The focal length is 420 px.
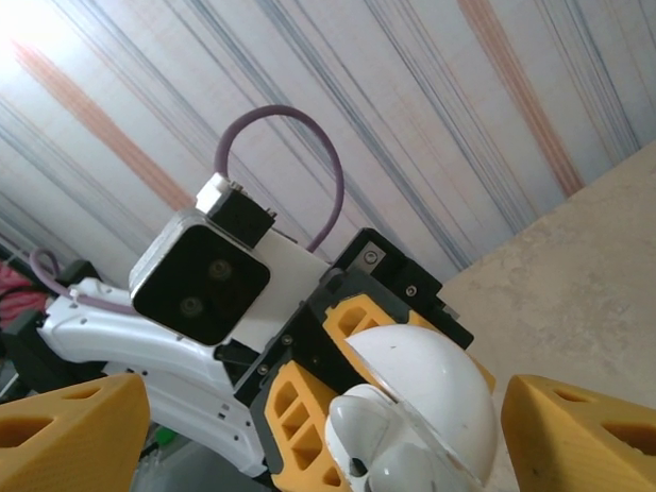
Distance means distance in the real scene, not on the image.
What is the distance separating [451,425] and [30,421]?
7.6 centimetres

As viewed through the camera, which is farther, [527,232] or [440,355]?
[527,232]

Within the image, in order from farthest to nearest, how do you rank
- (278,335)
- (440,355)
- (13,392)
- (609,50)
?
(609,50) → (13,392) → (278,335) → (440,355)

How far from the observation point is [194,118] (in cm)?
62.0

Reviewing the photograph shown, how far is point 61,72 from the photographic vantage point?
57.8 centimetres

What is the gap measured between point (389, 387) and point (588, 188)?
2.251 ft

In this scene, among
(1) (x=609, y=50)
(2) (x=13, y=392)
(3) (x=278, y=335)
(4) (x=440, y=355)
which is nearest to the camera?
(4) (x=440, y=355)

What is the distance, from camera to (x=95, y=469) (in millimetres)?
75

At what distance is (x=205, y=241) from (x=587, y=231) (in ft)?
1.96

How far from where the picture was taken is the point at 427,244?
2.447 feet

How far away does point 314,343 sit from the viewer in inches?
6.80

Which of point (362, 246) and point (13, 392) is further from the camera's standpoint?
point (13, 392)

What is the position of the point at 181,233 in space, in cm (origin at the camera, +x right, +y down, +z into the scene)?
(-5.2, -0.4, 14.6)

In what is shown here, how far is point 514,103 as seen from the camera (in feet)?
2.15

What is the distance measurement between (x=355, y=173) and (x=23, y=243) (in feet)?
1.85

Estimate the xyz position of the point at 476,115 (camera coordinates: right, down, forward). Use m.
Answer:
(0.234, -0.205, 0.657)

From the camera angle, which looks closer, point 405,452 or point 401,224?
point 405,452

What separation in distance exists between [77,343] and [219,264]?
27.7 cm

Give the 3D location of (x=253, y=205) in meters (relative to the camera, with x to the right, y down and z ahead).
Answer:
(-0.030, -0.016, 0.166)

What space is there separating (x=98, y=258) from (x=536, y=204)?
2.501 feet

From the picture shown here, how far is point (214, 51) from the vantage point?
0.58 meters

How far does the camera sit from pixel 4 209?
0.66m

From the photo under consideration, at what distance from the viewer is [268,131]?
0.64 metres
